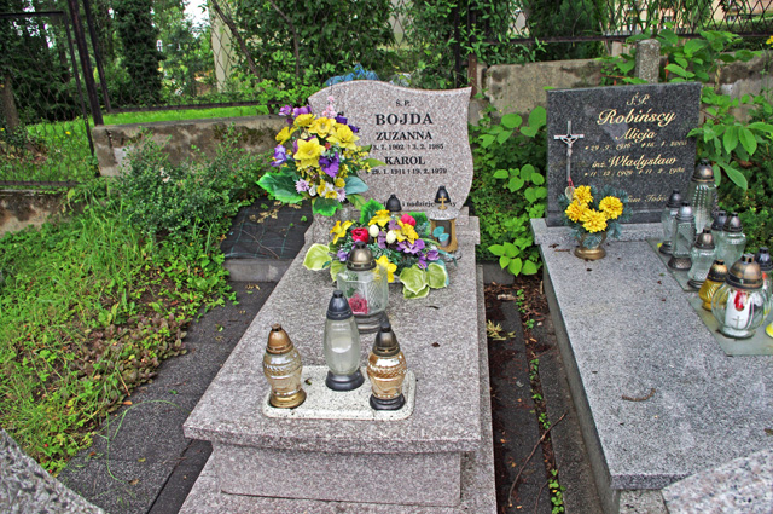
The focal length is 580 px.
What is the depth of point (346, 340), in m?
1.66
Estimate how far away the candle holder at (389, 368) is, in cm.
166.9
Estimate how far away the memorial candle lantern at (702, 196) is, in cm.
256.3
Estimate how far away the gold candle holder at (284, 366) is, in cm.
170.4
